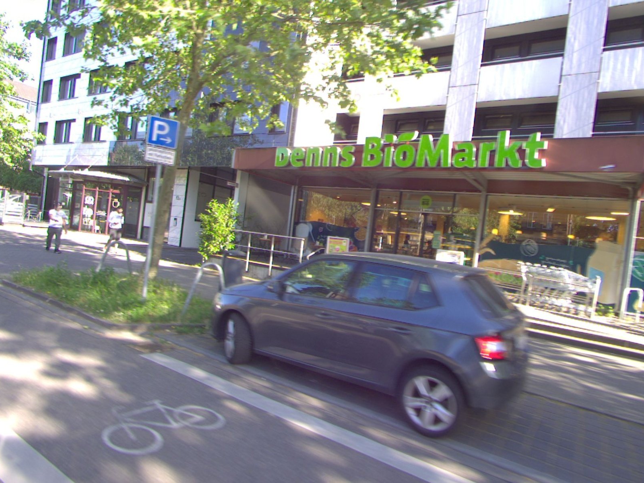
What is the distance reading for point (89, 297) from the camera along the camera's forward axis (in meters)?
6.64

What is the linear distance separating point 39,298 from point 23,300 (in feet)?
1.04

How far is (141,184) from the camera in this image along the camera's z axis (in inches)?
972

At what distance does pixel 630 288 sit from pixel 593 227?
783cm

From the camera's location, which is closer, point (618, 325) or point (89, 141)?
point (618, 325)

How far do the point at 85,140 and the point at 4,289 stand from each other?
916 inches

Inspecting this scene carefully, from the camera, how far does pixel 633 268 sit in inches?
402

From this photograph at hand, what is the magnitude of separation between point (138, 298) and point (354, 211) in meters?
15.2

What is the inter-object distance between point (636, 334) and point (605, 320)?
1348mm

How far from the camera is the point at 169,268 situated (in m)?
13.4

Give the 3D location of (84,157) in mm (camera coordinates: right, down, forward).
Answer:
(-15474, -5259, 27185)

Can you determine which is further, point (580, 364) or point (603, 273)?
point (603, 273)

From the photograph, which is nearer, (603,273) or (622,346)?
(622,346)

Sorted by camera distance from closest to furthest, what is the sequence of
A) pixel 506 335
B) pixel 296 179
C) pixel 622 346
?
pixel 506 335
pixel 622 346
pixel 296 179

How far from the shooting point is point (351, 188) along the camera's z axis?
50.9 feet

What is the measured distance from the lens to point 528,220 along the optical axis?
650 inches

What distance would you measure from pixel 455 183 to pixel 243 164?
23.9ft

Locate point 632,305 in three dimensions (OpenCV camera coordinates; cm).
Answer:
(839, 165, 1017)

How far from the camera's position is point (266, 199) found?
91.4ft

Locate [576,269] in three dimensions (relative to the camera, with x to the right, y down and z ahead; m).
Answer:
(7.34, 0.78, 10.95)

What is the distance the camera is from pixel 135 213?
2535 cm

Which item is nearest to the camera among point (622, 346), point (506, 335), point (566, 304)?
point (506, 335)

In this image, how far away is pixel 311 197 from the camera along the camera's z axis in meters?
18.1
